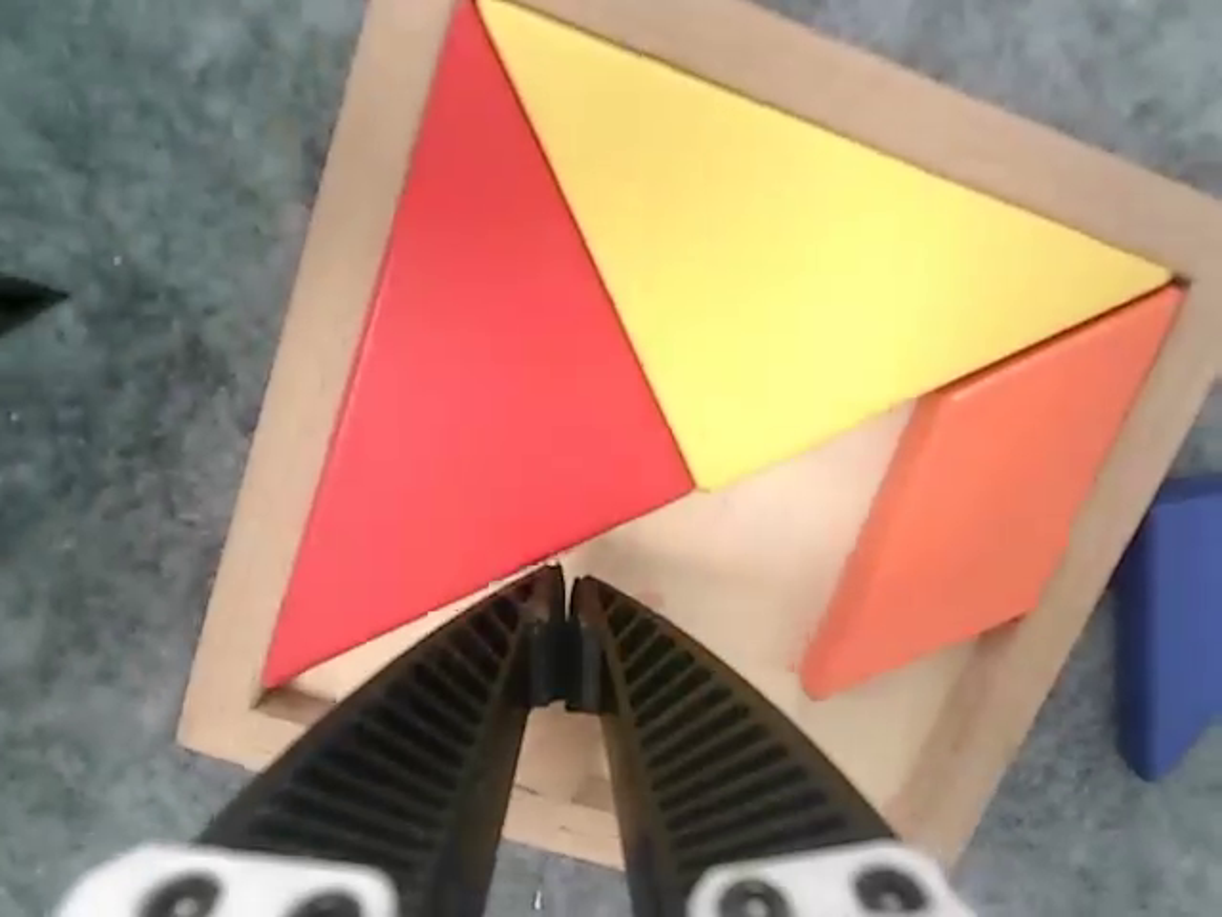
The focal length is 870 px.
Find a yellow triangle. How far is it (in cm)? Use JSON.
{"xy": [804, 281], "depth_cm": 11.5}
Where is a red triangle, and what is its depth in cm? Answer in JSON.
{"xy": [503, 434], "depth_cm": 11.9}
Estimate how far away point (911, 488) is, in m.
0.12
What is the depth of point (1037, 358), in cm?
11.8
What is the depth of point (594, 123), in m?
0.11
